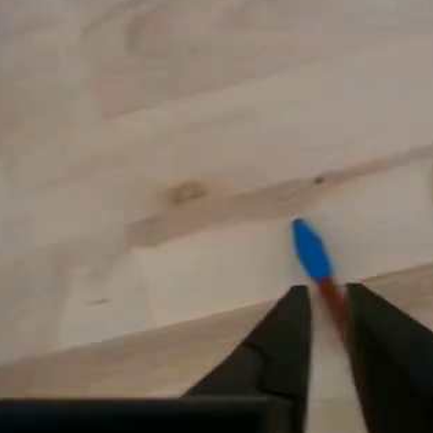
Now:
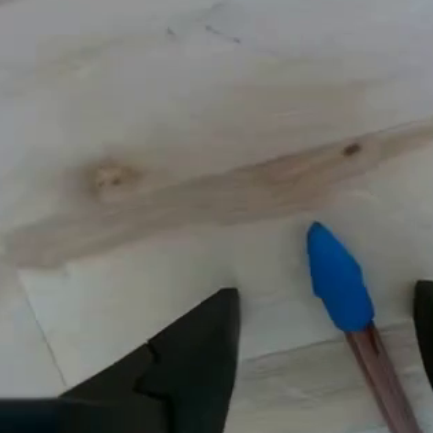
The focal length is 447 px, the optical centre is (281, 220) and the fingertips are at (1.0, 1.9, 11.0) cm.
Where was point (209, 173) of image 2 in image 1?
[244, 191]
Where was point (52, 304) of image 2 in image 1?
[153, 267]
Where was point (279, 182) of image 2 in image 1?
[280, 197]
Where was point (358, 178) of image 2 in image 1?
[322, 194]
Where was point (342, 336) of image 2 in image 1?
[315, 283]
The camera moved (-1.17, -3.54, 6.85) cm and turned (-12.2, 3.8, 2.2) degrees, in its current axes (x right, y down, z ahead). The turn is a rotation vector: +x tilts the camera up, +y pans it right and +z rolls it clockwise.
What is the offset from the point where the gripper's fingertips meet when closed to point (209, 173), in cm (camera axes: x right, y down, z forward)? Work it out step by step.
Same point in image 1: (244, 191)
Lens distortion: small
Corrected for the turn = (244, 191) rotated by (12.2, -3.8, -2.2) degrees = (209, 94)
Shift in y = 94 - 173 = -79 px
Pixels from centre = 94 - 220 = -126 px
Depth = (focal length · move down - pixels from centre · move ahead) / shift = (447 · (-3.54) - (-126) · 6.85) / (-79) = (-1582.38 - (-863.1)) / (-79) = -719.28 / (-79) = 9.1 cm
Right of the camera = (x - centre x) · depth / focal length = (209 - 281) · 9.1 / 447 = -1.5 cm
Down from the camera = (y - centre y) · depth / focal length = (173 - 220) · 9.1 / 447 = -1.0 cm
From the fingertips = (right, down, depth) - fingertips = (-1.5, -1.0, 9.1) - (1.0, 1.9, 11.0) = (-2.5, -2.9, -1.9) cm
Would the fingertips close on that exact spot? no
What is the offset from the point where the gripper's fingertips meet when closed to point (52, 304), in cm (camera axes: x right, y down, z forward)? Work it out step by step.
Same point in image 1: (153, 267)
Lens distortion: small
Corrected for the turn = (153, 267) rotated by (12.2, -3.8, -2.2) degrees = (120, 177)
Shift in y = 177 - 304 = -127 px
Pixels from centre = 177 - 220 = -43 px
Depth = (focal length · move down - pixels from centre · move ahead) / shift = (447 · (-3.54) - (-43) · 6.85) / (-127) = (-1582.38 - (-294.55)) / (-127) = -1287.83 / (-127) = 10.1 cm
Right of the camera = (x - centre x) · depth / focal length = (52 - 281) · 10.1 / 447 = -5.2 cm
Down from the camera = (y - centre y) · depth / focal length = (304 - 220) · 10.1 / 447 = 1.9 cm
From the fingertips = (right, down, depth) - fingertips = (-5.2, 1.9, 10.1) - (1.0, 1.9, 11.0) = (-6.2, 0.0, -0.9) cm
Would the fingertips close on that exact spot? no
